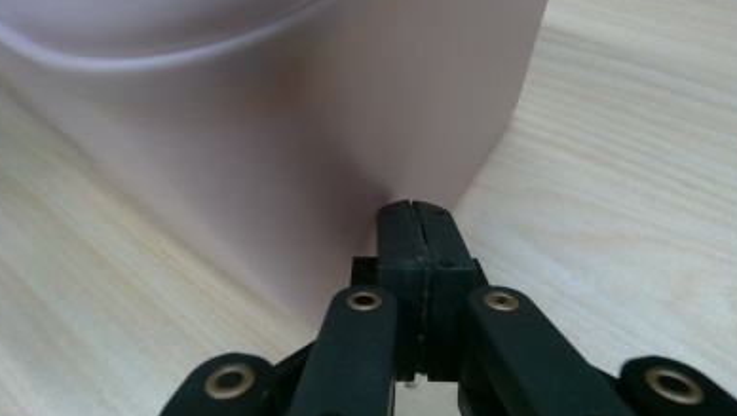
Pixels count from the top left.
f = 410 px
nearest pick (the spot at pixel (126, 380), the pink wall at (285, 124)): pink wall at (285, 124)
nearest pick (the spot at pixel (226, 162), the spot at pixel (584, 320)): spot at pixel (226, 162)
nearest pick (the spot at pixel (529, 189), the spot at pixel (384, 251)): spot at pixel (384, 251)
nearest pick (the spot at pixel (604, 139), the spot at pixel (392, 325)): spot at pixel (392, 325)
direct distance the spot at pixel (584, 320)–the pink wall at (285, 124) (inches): 5.3
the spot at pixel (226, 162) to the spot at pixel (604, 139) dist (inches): 7.2
